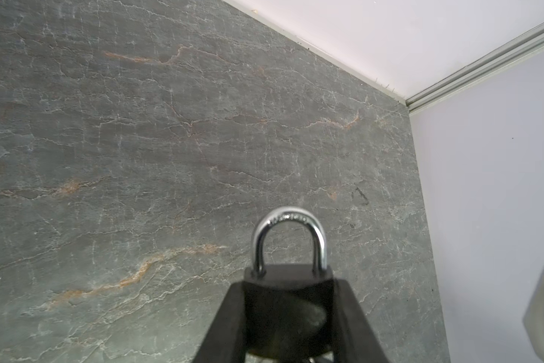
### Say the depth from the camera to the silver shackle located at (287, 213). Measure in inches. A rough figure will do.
3 in

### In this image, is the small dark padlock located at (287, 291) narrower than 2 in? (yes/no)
yes

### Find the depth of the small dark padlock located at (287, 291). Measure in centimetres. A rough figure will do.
8 cm

